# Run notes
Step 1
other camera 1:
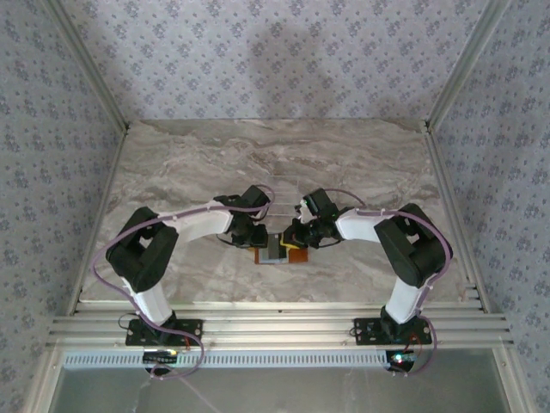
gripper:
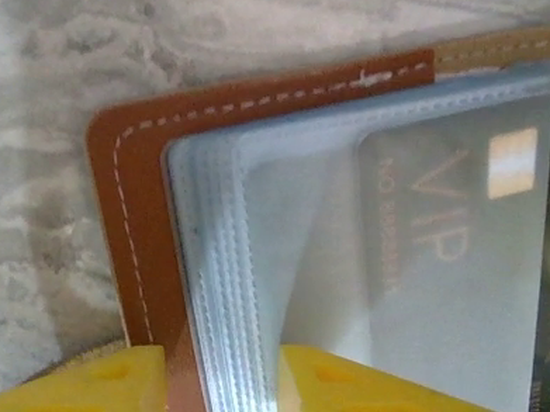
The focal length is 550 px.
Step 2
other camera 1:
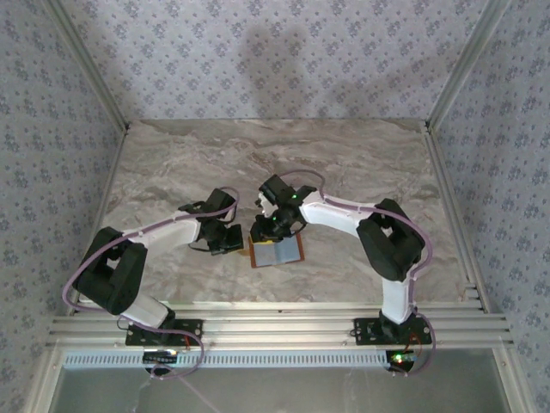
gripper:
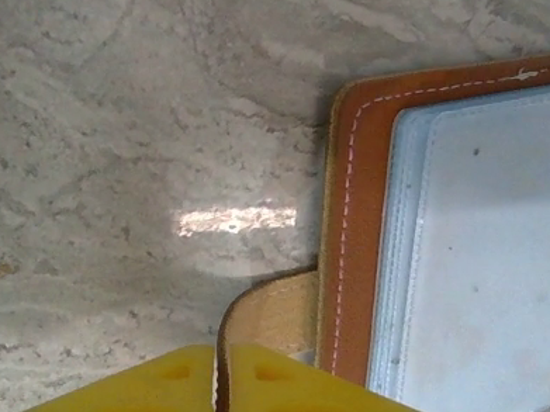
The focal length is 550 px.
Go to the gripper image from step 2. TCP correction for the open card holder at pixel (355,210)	1.0 inches right, 0.7 inches up
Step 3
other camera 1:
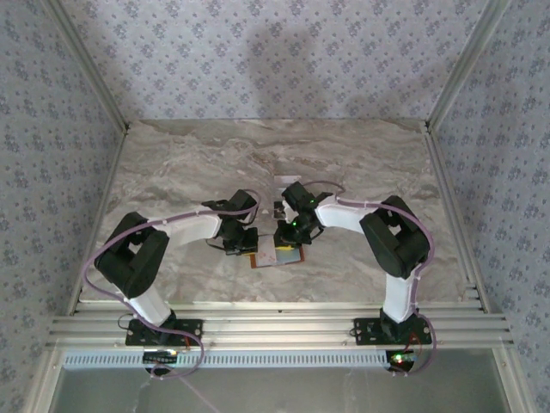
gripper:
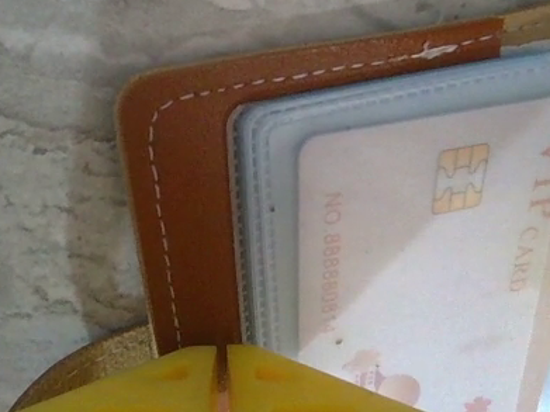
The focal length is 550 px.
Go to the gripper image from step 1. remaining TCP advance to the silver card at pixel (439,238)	0.3 inches
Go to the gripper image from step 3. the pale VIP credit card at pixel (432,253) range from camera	3.6 inches
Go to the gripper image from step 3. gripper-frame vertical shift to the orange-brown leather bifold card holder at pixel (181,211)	1.3 inches up
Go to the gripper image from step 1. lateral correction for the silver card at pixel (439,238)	1.4 inches right
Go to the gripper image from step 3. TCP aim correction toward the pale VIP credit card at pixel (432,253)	1.4 inches right, 0.8 inches up
